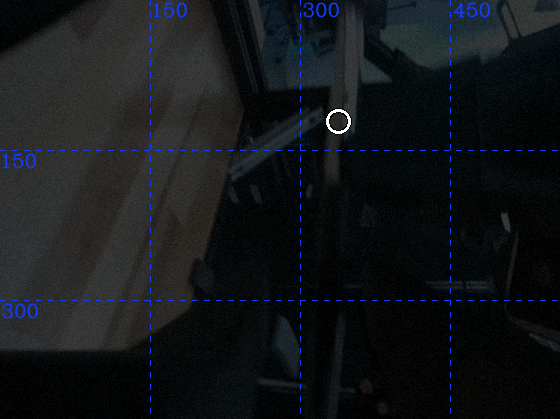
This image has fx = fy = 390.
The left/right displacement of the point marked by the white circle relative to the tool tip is 0.4 cm right.
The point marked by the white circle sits 10.2 cm from the camera.
